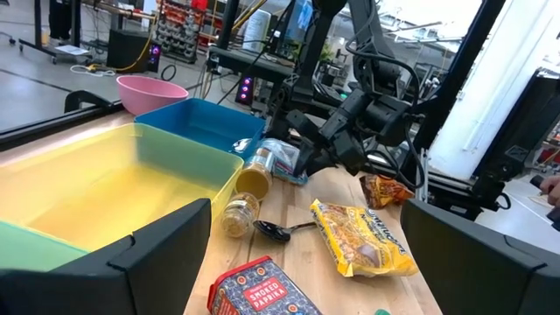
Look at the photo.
1. camera to the jar @ (x=254, y=175) distance pls
(Unit: meters)
0.44 metres
2. Could you estimate how far the point at (x=16, y=27) is from the camera, in meters?
3.84 metres
3. I'd like the distance from the camera to the point at (x=186, y=18). (Unit: meters)
4.34 metres
4. farther from camera: the point at (x=199, y=61) or the point at (x=242, y=143)?
the point at (x=199, y=61)
